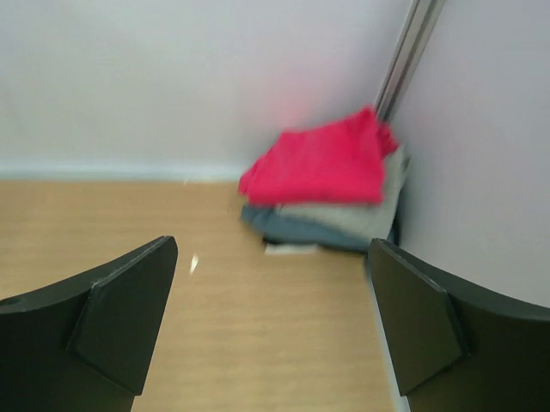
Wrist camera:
<question>Work out how far the crimson-pink t-shirt located at (x=322, y=164) is from the metal post located at (x=412, y=51). Answer in cm. Number only.</question>
<answer>21.8</answer>
<question>Depth of the metal post located at (x=412, y=51) from the viewer? Answer in cm. Number only.</question>
<answer>50.6</answer>
<question>Who is nearer to the camera, the crimson-pink t-shirt located at (x=322, y=164) or the surface at (x=1, y=158)?</question>
<answer>crimson-pink t-shirt located at (x=322, y=164)</answer>
<question>From where this photo was taken, how far away is the surface at (x=168, y=202)? Answer in cm. Number only.</question>
<answer>64.7</answer>
